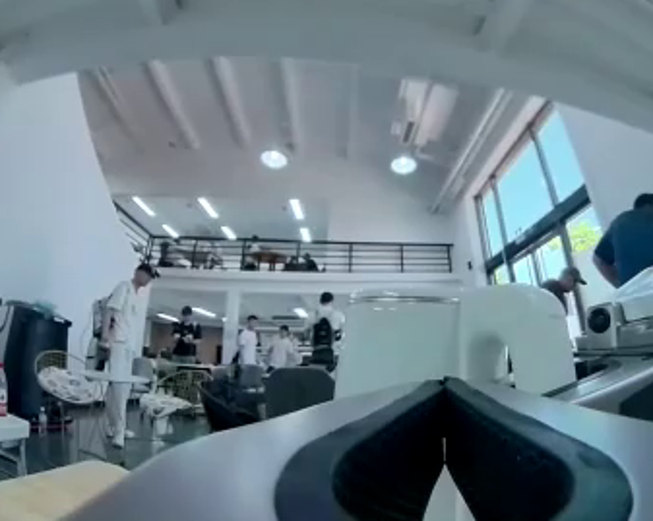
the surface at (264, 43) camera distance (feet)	4.7
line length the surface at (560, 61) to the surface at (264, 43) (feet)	6.3
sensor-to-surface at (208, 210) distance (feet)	25.3
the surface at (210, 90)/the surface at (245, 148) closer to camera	surface at (210, 90)
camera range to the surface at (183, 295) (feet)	22.2
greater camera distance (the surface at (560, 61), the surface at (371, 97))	surface at (371, 97)
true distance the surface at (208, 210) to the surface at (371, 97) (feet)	16.1
